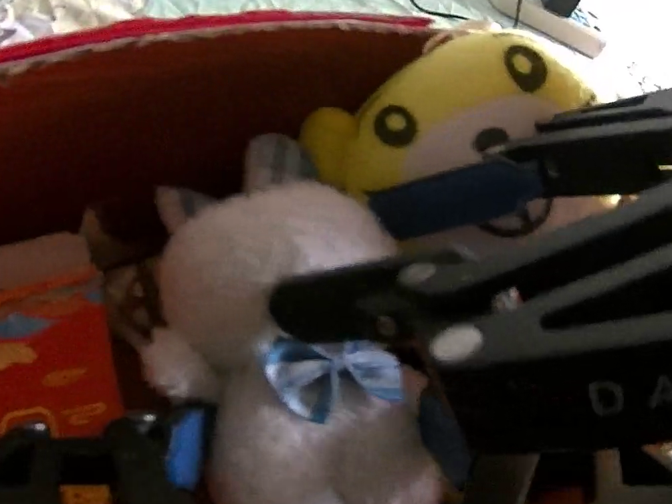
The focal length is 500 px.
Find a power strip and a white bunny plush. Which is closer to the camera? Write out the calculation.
Power strip: at (579, 29), depth ≈ 50.7 cm
White bunny plush: at (315, 434), depth ≈ 12.0 cm
Compare the depths: 12.0 < 50.7
Closer to the camera: white bunny plush
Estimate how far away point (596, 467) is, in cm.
7.3
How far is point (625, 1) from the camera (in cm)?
73.9
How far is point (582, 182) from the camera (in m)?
0.127
